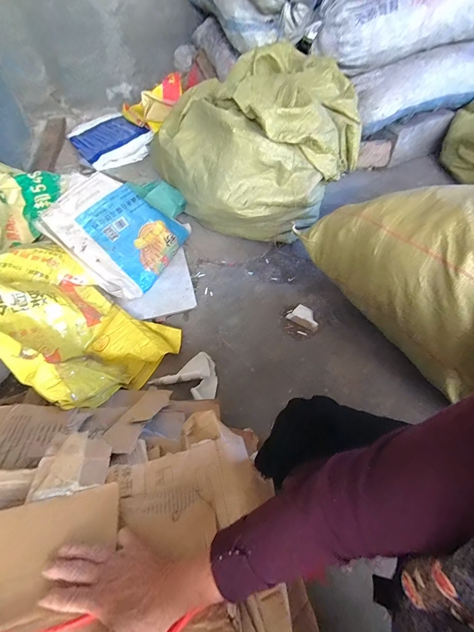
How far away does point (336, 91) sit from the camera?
1189 mm

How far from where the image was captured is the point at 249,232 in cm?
122.3

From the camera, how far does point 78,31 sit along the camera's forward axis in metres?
1.749

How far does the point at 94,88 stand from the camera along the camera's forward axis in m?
1.951

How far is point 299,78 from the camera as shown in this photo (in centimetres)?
119.1

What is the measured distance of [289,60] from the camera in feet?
4.214

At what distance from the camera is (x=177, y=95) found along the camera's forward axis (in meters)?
1.758

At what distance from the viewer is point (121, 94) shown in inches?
77.10

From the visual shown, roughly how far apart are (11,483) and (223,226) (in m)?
1.025

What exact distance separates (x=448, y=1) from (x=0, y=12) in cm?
214.4

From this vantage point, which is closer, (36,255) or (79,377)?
(79,377)

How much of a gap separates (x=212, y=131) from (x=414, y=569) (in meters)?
1.226

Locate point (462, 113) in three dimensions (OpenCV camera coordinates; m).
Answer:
(1.092, -0.981, 1.474)

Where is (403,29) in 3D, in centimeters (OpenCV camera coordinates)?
(67.1, -115.7, 122.8)

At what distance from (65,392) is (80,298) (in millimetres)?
428

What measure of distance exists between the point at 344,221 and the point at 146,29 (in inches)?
75.40

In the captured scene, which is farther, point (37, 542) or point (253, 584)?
point (37, 542)

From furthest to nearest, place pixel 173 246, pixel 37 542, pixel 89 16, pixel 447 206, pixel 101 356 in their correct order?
pixel 89 16 → pixel 173 246 → pixel 101 356 → pixel 447 206 → pixel 37 542

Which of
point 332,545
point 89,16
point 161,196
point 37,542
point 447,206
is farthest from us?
point 89,16

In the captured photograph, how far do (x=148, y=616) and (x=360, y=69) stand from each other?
1.819 meters

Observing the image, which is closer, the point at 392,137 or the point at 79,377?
the point at 79,377

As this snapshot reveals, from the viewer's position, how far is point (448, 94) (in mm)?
1369

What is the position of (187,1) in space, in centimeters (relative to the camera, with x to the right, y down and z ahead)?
(-27.8, -176.8, 171.0)
